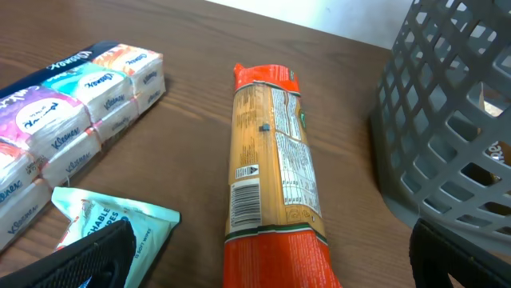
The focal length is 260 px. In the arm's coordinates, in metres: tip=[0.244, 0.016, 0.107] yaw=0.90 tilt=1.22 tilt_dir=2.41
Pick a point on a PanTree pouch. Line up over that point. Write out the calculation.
PanTree pouch: at (275, 252)
Where the gripper would land: below the picture
Offset right in the picture ≈ 0.030 m
Offset up in the picture ≈ 0.029 m
Picture right, in the arm's axes = (cos(yaw), sin(yaw)) = (cos(0.90), sin(0.90)) = (0.622, 0.783)
Picture up, in the arm's axes = (-sin(yaw), cos(yaw)) = (-0.783, 0.622)
Move = offset right × picture right + offset up × picture up = 0.030 × (0.622, 0.783) + 0.029 × (-0.783, 0.622) = (-0.004, 0.042) m
New position = tip + move = (0.244, 0.016) + (-0.004, 0.042) = (0.240, 0.058) m
Length of the move = √((-0.004)² + 0.042²) = 0.042 m
Lined up already (within 0.02 m)? 0.042 ≥ 0.02, so no
